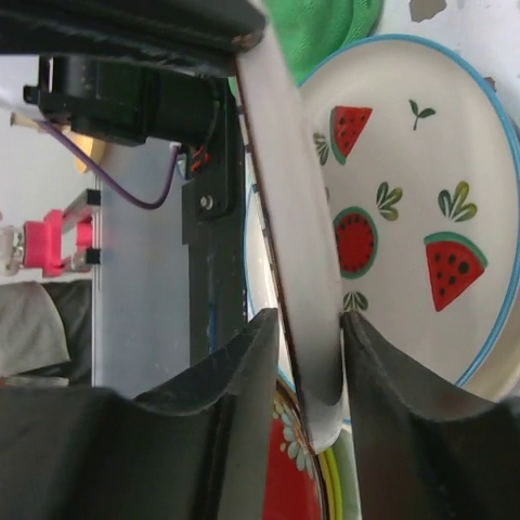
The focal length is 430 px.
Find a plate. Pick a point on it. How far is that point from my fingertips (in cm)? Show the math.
Where the fingertips would meet: at (309, 318), depth ≈ 14.9 cm
Plate: at (420, 157), depth ≈ 20.8 cm
Ahead = object depth - fingertip depth = 20.8 - 14.9 = 5.9 cm
Right of the fingertips ≈ 5.4 cm
Down from the fingertips ≈ -7.1 cm
Straight-line distance = sqrt(ahead^2 + right^2 + down^2) = sqrt(5.9^2 + 5.4^2 + (-7.1)^2) = 10.7 cm
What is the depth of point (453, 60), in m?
0.183
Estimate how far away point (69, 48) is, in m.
0.089
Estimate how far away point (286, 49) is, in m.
0.278
